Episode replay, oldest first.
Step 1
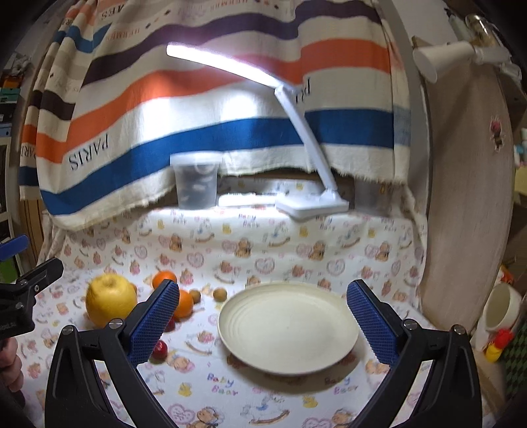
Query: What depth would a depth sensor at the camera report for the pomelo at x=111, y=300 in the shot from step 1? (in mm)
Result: ~197 mm.
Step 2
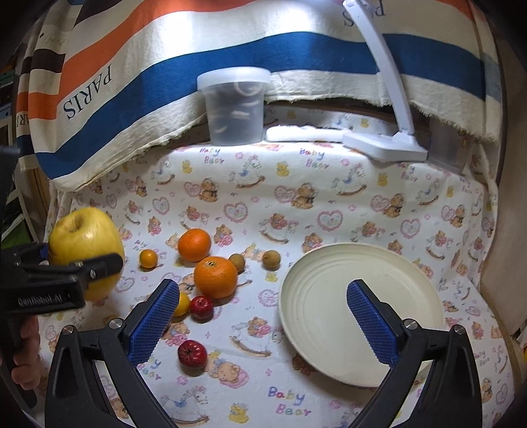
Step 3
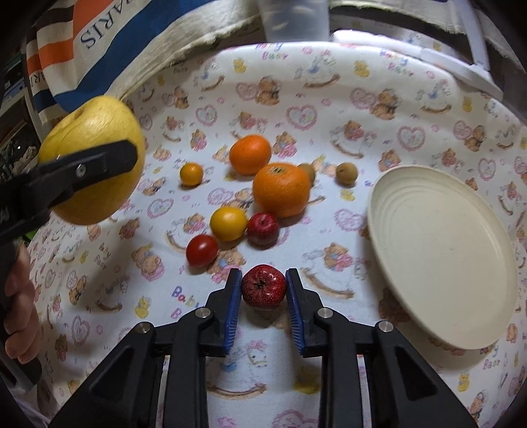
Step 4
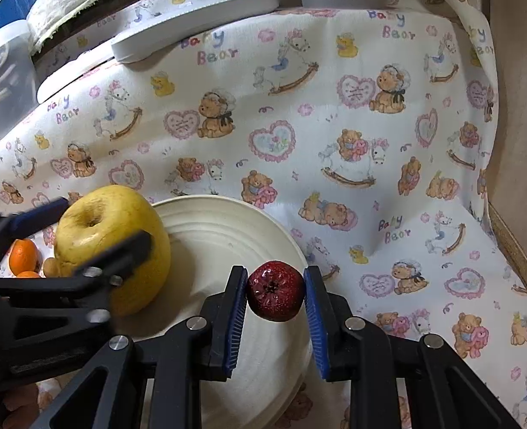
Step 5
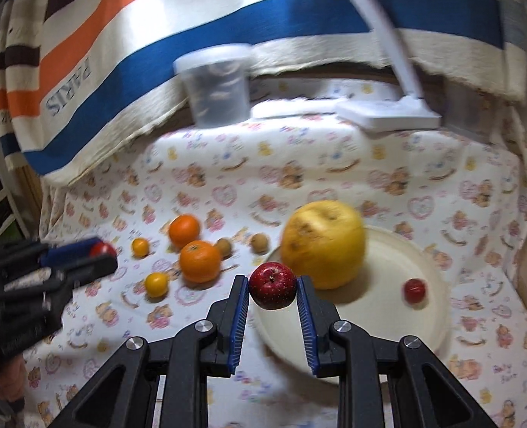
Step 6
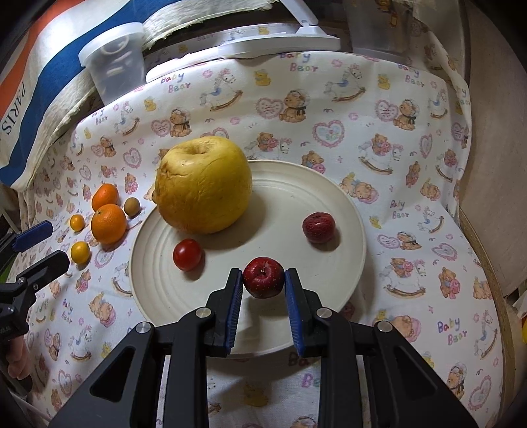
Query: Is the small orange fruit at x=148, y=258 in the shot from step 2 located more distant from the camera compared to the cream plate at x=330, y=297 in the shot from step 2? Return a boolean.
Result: True
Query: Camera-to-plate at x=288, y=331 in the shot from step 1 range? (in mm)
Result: ~252 mm.
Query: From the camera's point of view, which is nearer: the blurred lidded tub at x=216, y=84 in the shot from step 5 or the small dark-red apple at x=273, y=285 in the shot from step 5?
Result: The small dark-red apple.
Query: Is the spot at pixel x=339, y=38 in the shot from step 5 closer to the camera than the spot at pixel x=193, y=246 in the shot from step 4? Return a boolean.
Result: False
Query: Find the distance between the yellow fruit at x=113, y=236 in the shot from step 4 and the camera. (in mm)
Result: ~132 mm.
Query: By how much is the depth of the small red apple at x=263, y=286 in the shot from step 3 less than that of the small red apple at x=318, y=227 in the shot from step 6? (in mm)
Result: 44 mm.
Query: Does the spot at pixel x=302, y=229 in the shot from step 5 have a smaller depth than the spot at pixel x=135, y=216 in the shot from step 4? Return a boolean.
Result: False
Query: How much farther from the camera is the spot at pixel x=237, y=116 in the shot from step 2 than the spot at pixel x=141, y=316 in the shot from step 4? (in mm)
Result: 73 mm.
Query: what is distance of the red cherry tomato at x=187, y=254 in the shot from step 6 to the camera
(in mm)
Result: ~150 mm.
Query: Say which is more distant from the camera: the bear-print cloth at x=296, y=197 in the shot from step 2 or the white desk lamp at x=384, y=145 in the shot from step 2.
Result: The bear-print cloth.
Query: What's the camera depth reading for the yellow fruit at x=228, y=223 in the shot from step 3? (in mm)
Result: ~154 mm.
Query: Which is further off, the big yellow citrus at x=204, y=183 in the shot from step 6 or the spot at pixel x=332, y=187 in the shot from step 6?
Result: The spot at pixel x=332, y=187 in the shot from step 6.
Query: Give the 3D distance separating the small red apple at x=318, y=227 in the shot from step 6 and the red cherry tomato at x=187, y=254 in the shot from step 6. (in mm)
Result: ~104 mm.
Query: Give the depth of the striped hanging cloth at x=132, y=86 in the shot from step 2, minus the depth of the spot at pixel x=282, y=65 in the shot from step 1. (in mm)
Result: -151 mm.
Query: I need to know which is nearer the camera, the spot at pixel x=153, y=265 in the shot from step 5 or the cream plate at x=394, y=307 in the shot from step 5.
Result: The cream plate at x=394, y=307 in the shot from step 5.
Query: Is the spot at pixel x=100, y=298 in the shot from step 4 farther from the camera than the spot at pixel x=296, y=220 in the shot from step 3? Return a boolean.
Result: False
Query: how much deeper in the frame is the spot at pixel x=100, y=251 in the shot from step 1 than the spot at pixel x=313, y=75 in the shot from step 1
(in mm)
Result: ~87 mm.
